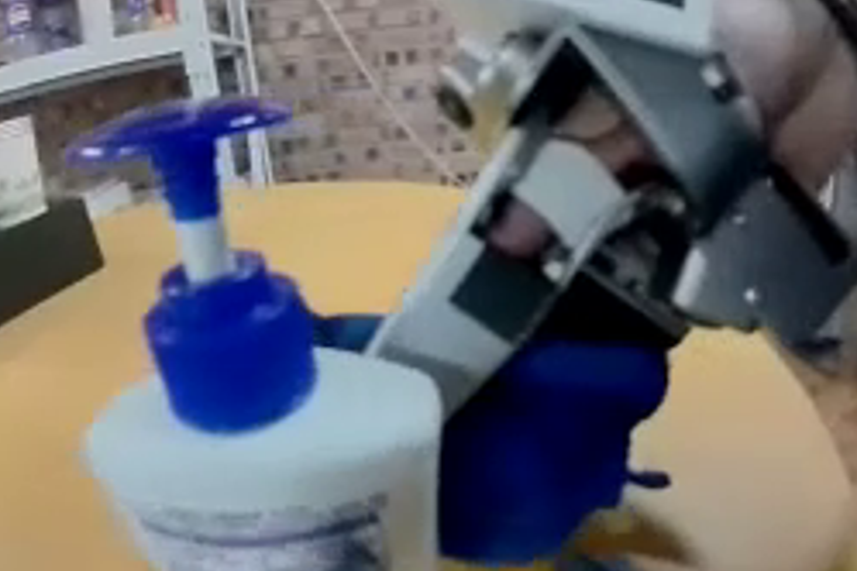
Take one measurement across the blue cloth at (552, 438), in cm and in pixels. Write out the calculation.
Real size: about 6.0 cm
Edges: (547, 555), (557, 342)
Size in pixels = sqrt((557 - 547)^2 + (555 - 342)^2) = 213 px
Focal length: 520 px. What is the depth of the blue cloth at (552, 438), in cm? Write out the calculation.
Distance from the camera = focal length * real size / size in pixels = 520 * 6.0 / 213 = 14.6 cm
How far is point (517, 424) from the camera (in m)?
0.139
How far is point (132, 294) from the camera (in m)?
0.434
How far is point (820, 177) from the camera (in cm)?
14.1
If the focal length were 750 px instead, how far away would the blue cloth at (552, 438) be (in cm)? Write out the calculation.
Distance from the camera = focal length * real size / size in pixels = 750 * 6.0 / 213 = 21.1 cm
